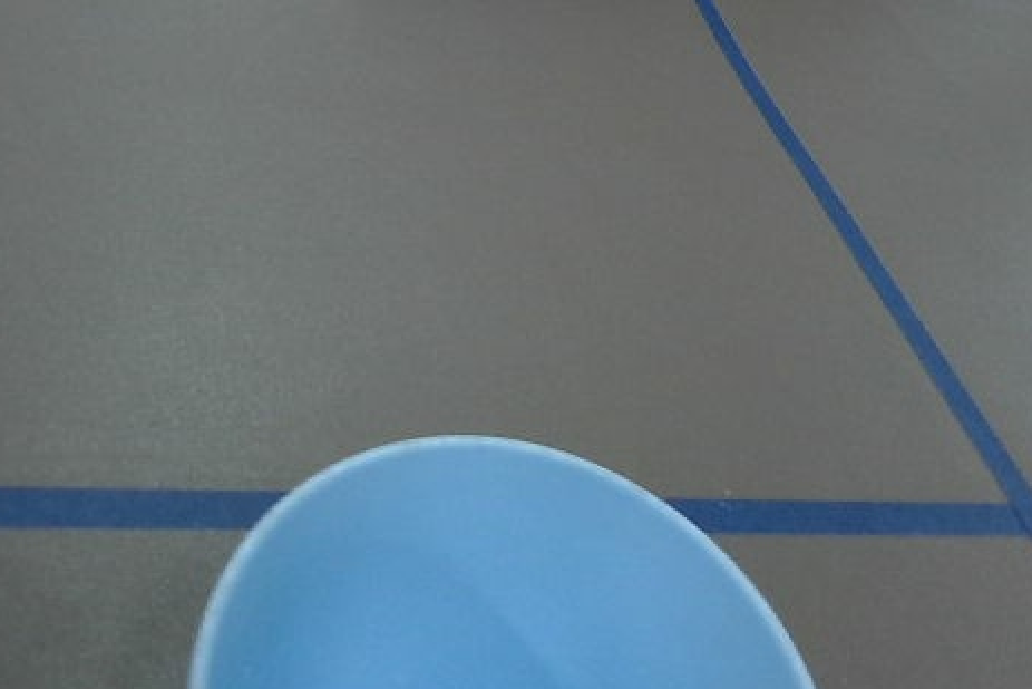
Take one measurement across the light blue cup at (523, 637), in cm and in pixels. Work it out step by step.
Physical size ≈ 7.6 cm
Endpoints: (199, 637), (787, 637)
Size in pixels = 787 − 199 = 588 px
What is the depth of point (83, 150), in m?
0.30
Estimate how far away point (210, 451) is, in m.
0.24
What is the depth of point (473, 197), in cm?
32.7
